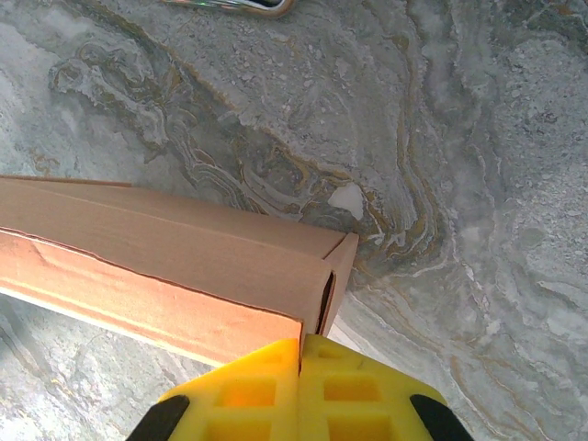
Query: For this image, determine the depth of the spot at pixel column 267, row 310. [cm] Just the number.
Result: 9.1
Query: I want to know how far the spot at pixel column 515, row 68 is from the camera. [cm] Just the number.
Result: 18.4
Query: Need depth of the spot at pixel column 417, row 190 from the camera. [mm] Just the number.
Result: 199
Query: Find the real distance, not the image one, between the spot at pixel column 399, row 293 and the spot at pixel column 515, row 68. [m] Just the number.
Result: 0.134
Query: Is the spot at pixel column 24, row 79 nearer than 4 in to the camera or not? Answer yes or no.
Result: no
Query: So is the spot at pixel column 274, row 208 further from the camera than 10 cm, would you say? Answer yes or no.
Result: yes
